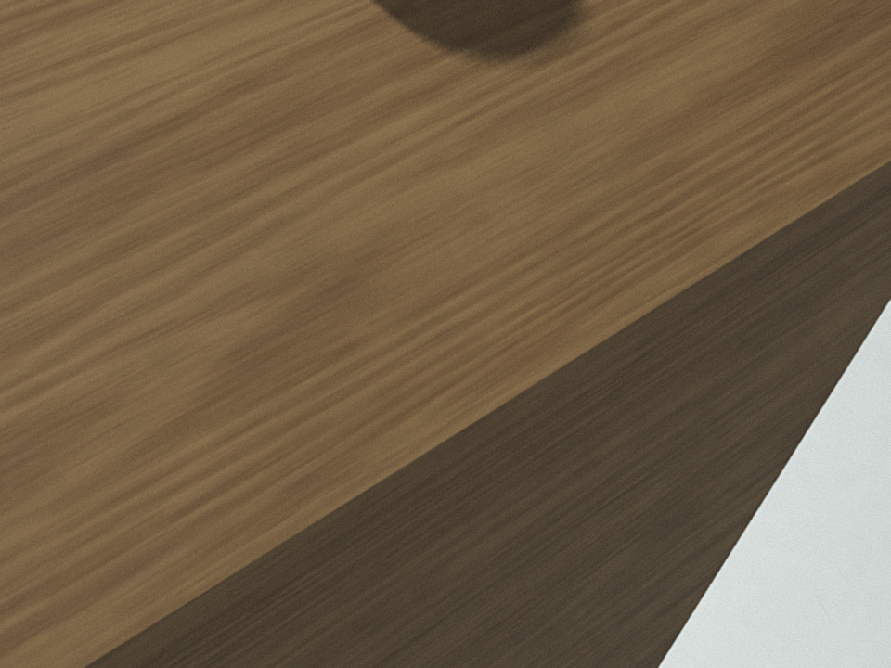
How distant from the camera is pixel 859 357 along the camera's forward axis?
8.587 ft

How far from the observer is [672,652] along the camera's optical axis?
2.235 m

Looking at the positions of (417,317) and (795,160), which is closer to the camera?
(417,317)

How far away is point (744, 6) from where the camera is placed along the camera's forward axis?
0.559 metres

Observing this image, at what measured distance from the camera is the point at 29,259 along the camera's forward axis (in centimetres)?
43.4

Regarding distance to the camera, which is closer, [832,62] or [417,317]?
[417,317]

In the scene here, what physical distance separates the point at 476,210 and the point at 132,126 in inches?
3.32

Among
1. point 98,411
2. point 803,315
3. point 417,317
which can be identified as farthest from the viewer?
point 803,315

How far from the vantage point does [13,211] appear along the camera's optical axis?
1.449 ft

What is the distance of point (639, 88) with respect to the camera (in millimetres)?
523

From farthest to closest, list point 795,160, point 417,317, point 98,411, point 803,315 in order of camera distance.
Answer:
point 803,315, point 795,160, point 417,317, point 98,411

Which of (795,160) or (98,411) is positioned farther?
(795,160)

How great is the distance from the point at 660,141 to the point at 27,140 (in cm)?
16.2

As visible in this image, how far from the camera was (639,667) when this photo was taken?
0.789 meters

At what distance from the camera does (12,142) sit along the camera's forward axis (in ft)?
1.494

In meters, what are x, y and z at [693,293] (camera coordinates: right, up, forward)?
(0.061, 0.010, 0.486)

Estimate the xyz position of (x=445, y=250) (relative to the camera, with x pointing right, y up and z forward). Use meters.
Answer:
(0.000, 0.020, 0.467)

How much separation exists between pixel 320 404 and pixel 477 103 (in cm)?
11.2

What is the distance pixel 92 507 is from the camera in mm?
396

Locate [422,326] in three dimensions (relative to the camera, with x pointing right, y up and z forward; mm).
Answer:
(-5, 2, 450)

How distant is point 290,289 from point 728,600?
6.291 ft

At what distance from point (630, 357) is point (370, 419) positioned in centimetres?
8.5

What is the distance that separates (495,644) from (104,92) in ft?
0.703
